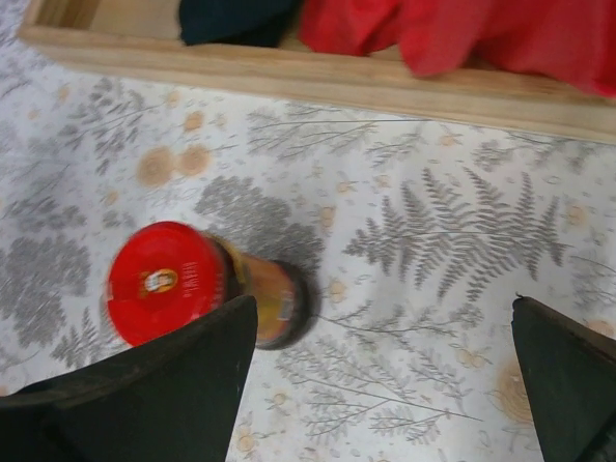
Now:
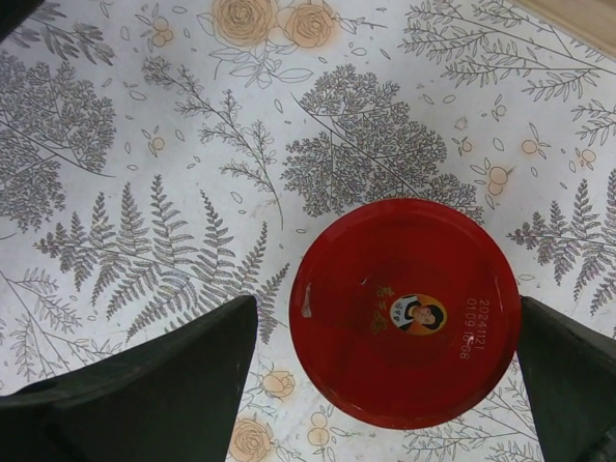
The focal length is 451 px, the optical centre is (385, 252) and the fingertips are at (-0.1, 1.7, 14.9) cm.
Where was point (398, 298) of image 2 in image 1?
[149, 275]
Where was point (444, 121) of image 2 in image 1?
[284, 190]
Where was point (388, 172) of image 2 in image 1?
[256, 235]
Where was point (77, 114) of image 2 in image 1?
[69, 261]
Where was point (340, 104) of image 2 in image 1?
[218, 202]
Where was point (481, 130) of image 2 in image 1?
[309, 187]
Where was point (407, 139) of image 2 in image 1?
[263, 209]
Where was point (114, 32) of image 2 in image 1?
[85, 205]
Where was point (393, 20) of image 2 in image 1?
[241, 139]
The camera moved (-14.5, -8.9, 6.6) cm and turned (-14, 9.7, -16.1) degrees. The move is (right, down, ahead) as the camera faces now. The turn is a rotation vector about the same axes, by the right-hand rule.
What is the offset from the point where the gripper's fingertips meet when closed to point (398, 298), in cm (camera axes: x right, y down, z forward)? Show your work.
Match in image 1: (149, 275)
Lens distortion: small
Corrected for the turn = (149, 275) rotated by (14, -9.7, 16.1) degrees = (50, 71)
Shift in x = 50 − 398 = -348 px
Pixels from centre = 50 − 385 = -335 px
Depth = (focal length × move right − pixels from centre × move ahead) ÷ shift = (451 × (-14.5) − (-335) × 6.6) ÷ (-348) = (-6539.5 − (-2211)) ÷ (-348) = -4328.5 ÷ (-348) = 12.4 cm
Right of the camera = (x − centre x) × depth ÷ focal length = (398 − 385) × 12.4 ÷ 451 = 0.4 cm
Down from the camera = (y − centre y) × depth ÷ focal length = (298 − 252) × 12.4 ÷ 451 = 1.3 cm
From the fingertips = (right, down, depth) − fingertips = (0.4, 1.3, 12.4) − (-0.1, 1.7, 14.9) = (0.5, -0.4, -2.5) cm
Between the fingers? no
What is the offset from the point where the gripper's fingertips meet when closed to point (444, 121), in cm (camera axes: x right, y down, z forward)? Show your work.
Match in image 1: (284, 190)
Lens distortion: small
Corrected for the turn = (284, 190) rotated by (14, -9.7, 16.1) degrees = (230, 24)
Shift in x = 230 − 444 = -214 px
Pixels from centre = 230 − 385 = -155 px
Depth = (focal length × move right − pixels from centre × move ahead) ÷ shift = (451 × (-14.5) − (-155) × 6.6) ÷ (-214) = (-6539.5 − (-1023)) ÷ (-214) = -5516.5 ÷ (-214) = 25.8 cm
Right of the camera = (x − centre x) × depth ÷ focal length = (444 − 385) × 25.8 ÷ 451 = 3.4 cm
Down from the camera = (y − centre y) × depth ÷ focal length = (121 − 252) × 25.8 ÷ 451 = -7.5 cm
From the fingertips = (right, down, depth) − fingertips = (3.4, -7.5, 25.8) − (-0.1, 1.7, 14.9) = (3.5, -9.2, 10.9) cm
Between the fingers? no
